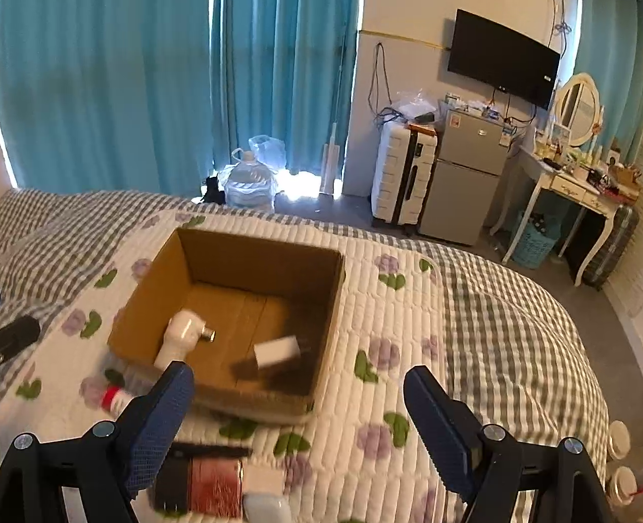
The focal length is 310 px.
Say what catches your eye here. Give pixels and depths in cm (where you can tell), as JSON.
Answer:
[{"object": "pale case", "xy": [267, 509], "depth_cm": 23.6}, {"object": "white adapter", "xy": [184, 337], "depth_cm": 35.2}, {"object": "white charger", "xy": [278, 350], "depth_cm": 33.9}, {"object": "quilt", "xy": [401, 397]}, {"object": "cardboard box", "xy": [227, 326], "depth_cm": 40.7}]

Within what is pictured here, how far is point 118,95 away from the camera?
1011mm

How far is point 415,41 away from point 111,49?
163.6 cm

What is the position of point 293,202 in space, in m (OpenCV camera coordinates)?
(-0.186, -0.401, 2.100)

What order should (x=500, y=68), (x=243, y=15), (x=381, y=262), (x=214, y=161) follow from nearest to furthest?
(x=381, y=262) → (x=500, y=68) → (x=243, y=15) → (x=214, y=161)

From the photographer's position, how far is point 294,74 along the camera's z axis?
1786mm

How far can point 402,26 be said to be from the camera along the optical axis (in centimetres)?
145.5

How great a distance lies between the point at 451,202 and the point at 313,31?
139.0cm

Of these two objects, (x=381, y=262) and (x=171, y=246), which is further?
(x=381, y=262)

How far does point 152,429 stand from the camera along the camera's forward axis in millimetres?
70

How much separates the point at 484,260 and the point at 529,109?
1.745 meters

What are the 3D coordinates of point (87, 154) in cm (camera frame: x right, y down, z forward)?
(-96.9, -47.5, 98.4)

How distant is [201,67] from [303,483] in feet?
6.982

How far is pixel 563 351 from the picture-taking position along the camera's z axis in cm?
35.1

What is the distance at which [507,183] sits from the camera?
1.768 m

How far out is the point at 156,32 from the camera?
108.6 centimetres

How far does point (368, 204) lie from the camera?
2.152 meters

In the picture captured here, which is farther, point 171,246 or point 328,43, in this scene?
point 328,43
